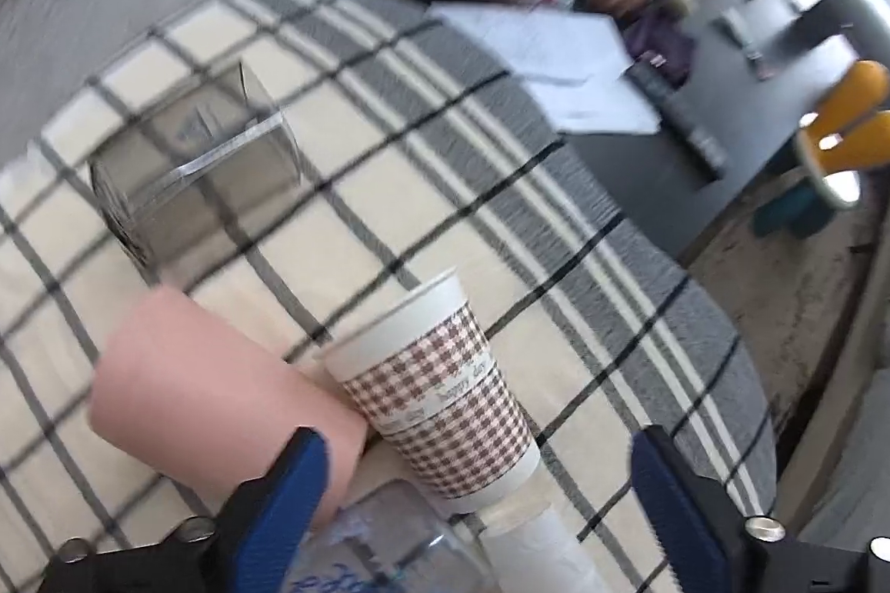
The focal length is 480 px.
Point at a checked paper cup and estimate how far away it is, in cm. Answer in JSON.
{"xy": [441, 394], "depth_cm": 17.8}
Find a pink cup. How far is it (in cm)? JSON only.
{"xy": [202, 394], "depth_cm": 14.7}
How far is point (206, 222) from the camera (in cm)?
20.1
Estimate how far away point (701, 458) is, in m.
0.276
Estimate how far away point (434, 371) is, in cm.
17.7
